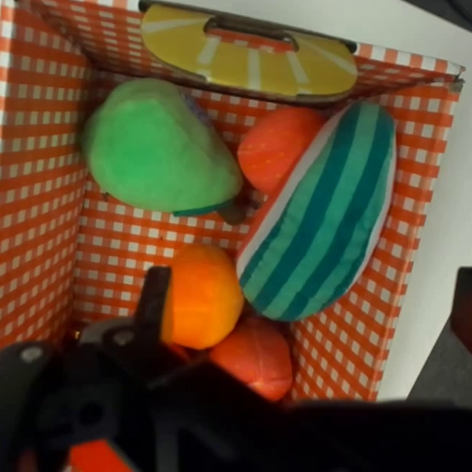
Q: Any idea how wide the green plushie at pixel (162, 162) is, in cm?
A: 5.8 cm
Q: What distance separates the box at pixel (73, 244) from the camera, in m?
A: 0.304 m
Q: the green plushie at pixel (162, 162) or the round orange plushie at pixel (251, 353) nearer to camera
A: the green plushie
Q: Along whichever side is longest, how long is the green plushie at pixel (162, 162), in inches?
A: 3.2 in
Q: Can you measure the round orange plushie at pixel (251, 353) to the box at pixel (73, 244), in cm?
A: 11.9 cm
